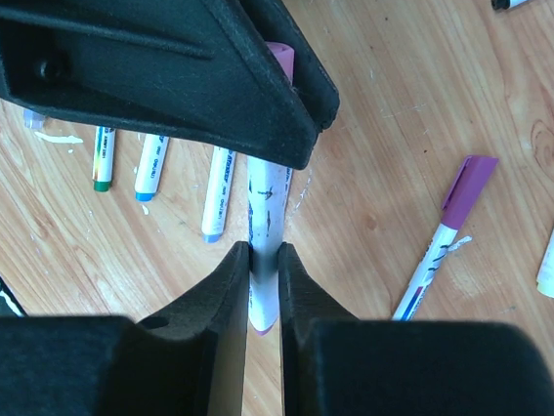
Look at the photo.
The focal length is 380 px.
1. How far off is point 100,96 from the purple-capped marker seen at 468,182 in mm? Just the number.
174
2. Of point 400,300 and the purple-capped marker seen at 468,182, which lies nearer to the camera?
purple-capped marker seen at 468,182
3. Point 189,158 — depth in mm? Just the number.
230
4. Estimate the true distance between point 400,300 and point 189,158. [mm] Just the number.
154
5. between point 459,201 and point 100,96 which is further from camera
point 459,201
